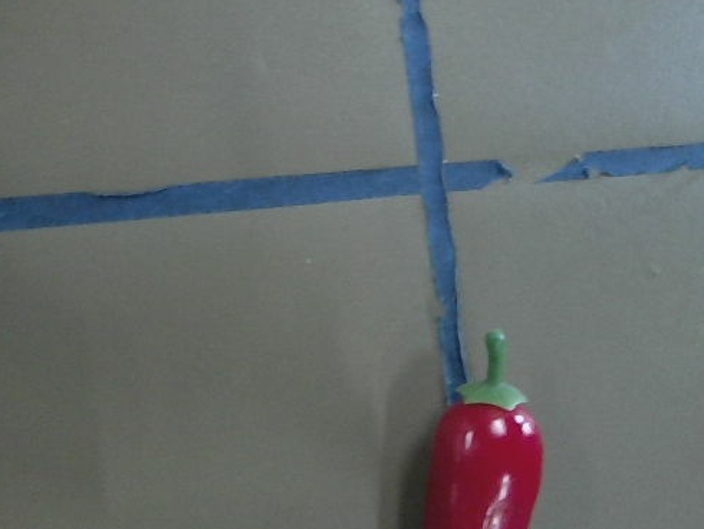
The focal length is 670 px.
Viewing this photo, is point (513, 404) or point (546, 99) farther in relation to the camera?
point (546, 99)

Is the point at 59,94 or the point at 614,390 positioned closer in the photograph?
the point at 59,94

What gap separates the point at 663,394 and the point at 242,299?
15.4cm

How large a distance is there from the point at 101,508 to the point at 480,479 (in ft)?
0.364

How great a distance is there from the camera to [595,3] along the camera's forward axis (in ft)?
0.816

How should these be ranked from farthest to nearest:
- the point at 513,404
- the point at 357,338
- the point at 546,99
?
the point at 546,99, the point at 357,338, the point at 513,404

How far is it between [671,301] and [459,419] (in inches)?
4.04

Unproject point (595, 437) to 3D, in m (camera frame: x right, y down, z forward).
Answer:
(0.085, 0.061, 0.232)

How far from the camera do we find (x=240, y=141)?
21.7cm

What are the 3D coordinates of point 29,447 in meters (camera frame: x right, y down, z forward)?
(-0.093, 0.053, 0.197)

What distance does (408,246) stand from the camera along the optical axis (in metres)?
0.225

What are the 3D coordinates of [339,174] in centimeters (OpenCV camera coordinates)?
(-0.4, -3.0, 22.3)

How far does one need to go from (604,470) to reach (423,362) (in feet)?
0.249

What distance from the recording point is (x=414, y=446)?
0.219 m

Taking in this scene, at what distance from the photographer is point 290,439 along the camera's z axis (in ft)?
0.694

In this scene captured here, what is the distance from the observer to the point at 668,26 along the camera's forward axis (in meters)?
0.254

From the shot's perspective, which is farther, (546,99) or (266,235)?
(546,99)

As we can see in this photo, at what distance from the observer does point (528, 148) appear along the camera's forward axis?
0.237 metres

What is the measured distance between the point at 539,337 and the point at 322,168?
0.095 metres

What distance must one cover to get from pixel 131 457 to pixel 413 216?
11.6cm

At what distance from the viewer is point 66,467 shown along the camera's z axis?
19.9 cm

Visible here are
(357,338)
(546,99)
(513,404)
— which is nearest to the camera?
(513,404)

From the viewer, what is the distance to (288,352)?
0.214m
